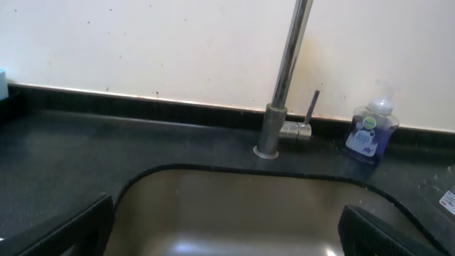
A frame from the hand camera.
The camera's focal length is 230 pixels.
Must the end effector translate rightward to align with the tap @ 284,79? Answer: yes
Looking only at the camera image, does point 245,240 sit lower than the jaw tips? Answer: Yes.
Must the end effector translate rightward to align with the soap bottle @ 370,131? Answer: yes
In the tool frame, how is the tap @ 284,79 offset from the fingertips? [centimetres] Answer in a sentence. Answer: The fingertips will meet the tap @ 284,79 after a gripper-frame move of 8.6 centimetres to the right, 2.7 centimetres down and 29.3 centimetres forward.
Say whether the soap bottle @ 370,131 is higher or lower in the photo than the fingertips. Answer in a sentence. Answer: The soap bottle @ 370,131 is higher in the photo.
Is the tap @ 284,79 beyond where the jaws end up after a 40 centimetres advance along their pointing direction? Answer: no
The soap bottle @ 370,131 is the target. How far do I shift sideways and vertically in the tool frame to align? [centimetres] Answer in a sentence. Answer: The in-plane displacement from the gripper axis to the soap bottle @ 370,131 amounts to 26.0 centimetres to the right and 13.0 centimetres down.
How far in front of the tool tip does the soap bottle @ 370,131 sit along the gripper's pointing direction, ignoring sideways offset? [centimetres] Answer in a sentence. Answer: The forward offset of the soap bottle @ 370,131 from the gripper's fingertips along the approach axis is 31.2 centimetres.
